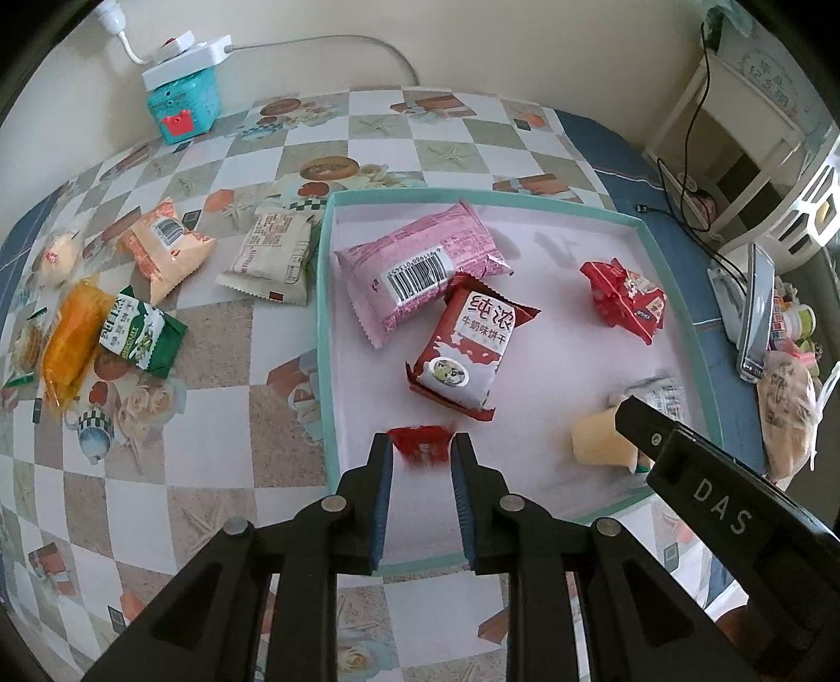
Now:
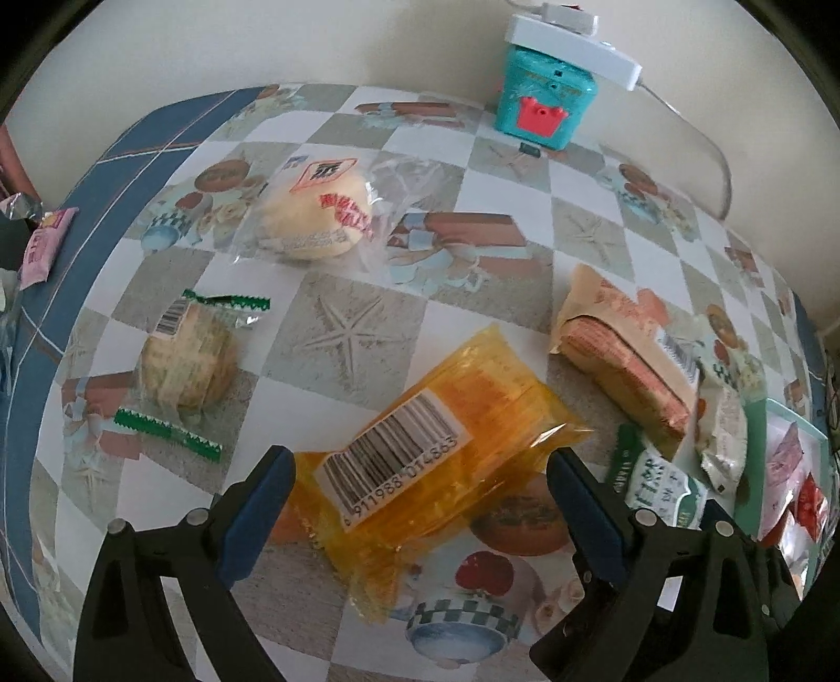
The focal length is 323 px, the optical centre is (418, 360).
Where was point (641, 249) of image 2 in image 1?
[236, 163]
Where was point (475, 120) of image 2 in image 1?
[157, 147]
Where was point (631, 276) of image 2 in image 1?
[207, 190]
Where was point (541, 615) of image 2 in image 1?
[121, 419]
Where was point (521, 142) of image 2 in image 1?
[178, 145]
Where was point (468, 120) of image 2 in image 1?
[153, 150]
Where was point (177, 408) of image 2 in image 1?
[20, 364]
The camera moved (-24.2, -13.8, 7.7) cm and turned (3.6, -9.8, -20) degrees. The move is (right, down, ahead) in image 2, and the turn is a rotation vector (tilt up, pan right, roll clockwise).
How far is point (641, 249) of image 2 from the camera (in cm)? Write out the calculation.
In image 1: (236, 163)
Lens distortion: too large to triangulate
Depth: about 19.9 cm
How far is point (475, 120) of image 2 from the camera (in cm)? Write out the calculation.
In image 1: (157, 147)
Lens distortion: too large to triangulate
Depth: about 24.2 cm
